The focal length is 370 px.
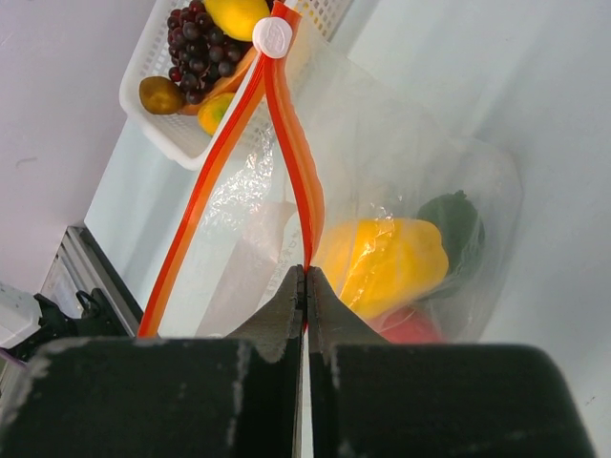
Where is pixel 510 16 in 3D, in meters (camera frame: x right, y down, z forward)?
(0.180, -0.194, 0.332)

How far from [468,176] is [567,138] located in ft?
0.256

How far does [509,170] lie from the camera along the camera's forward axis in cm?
31.3

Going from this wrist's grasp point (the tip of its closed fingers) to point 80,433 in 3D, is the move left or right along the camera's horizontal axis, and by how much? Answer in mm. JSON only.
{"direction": "left", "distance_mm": 17}

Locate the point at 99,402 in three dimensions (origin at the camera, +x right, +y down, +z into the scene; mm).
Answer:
(-18, 14, 31)

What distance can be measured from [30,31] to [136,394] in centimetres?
80.5

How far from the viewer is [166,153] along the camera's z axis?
0.453 metres

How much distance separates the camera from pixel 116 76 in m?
0.720

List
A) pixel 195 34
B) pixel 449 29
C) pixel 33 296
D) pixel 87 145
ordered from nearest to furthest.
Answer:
pixel 449 29 → pixel 195 34 → pixel 33 296 → pixel 87 145

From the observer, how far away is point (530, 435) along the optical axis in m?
0.030

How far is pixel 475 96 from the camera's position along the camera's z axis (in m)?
0.340

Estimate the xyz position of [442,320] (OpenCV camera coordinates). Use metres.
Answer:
(0.112, 0.074, 0.313)

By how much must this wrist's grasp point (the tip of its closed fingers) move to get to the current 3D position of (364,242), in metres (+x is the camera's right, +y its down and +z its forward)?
(0.036, -0.010, 0.088)

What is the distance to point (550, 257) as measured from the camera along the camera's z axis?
0.939 ft

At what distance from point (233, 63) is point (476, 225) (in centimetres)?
38.4

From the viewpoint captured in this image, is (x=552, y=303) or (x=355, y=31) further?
(x=355, y=31)

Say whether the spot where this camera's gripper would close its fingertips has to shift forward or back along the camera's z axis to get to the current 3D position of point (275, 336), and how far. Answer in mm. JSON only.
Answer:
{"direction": "back", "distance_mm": 69}

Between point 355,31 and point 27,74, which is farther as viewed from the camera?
point 27,74

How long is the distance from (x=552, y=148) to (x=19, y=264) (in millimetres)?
941

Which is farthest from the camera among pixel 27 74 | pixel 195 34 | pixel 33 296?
pixel 27 74

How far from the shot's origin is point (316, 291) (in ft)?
0.369

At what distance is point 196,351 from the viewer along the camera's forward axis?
0.034m

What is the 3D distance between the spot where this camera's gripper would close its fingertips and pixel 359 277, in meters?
0.089

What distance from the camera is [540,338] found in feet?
0.924

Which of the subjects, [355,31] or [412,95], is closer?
[412,95]

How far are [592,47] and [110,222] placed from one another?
744mm

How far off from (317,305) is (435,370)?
68mm
